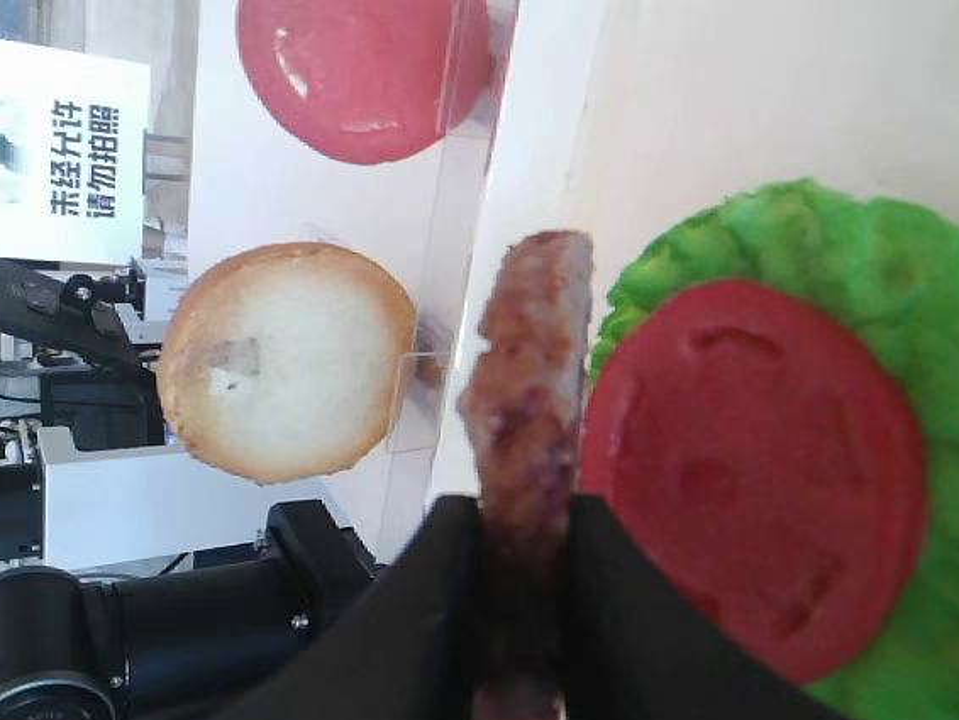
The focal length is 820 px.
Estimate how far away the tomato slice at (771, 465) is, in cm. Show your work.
True size ~ 7.5 cm
Opposite edges: (635, 329), (899, 593)
Size in pixels = sqrt((899 - 635)**2 + (593 - 329)**2) = 373 px
Depth = focal length * true size / size in pixels = 820 * 7.5 / 373 = 16.5 cm
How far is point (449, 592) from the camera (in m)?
0.090
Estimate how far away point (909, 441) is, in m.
0.140
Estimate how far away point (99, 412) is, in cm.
261.3
